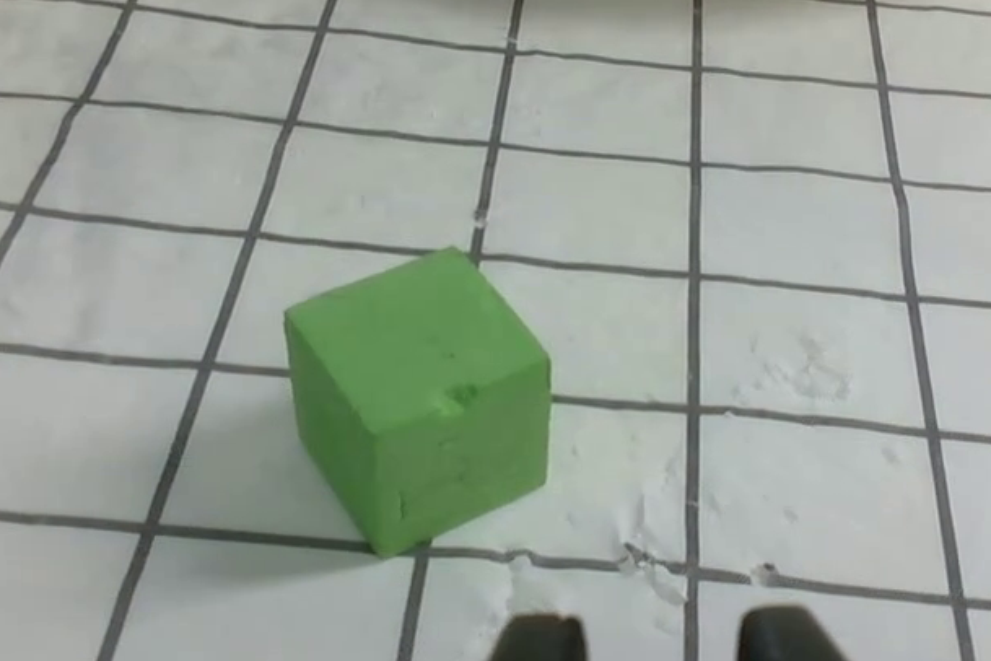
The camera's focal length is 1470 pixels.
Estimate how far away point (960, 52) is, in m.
0.386
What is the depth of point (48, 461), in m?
0.269
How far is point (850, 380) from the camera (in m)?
0.298
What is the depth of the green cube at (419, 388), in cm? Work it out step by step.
Physical size: about 4.6 cm
Edges: (367, 278), (479, 513)
Apparent size = sqrt((479 - 367)^2 + (513 - 278)^2) = 260 px
Distance = focal length * physical size / apparent size = 1470 * 4.6 / 260 = 26.0 cm
